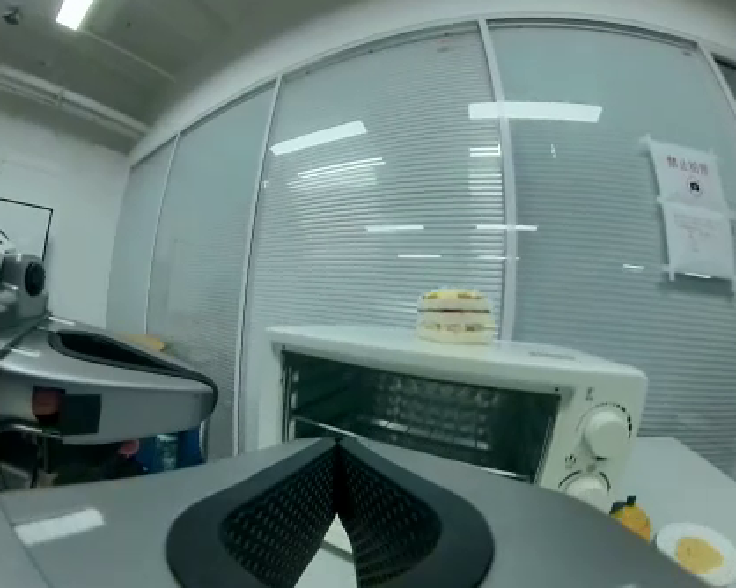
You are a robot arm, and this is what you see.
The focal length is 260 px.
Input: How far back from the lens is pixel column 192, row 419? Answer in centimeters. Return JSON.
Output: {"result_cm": 10.9}
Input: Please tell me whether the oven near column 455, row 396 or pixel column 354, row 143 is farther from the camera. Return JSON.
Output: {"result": "pixel column 354, row 143"}
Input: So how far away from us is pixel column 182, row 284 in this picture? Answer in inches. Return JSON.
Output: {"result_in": 53.3}
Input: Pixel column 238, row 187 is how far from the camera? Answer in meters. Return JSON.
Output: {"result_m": 1.249}
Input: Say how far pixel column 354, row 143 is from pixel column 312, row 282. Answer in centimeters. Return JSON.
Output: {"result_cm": 59.9}
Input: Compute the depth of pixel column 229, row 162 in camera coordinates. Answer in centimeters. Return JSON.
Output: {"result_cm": 130.8}
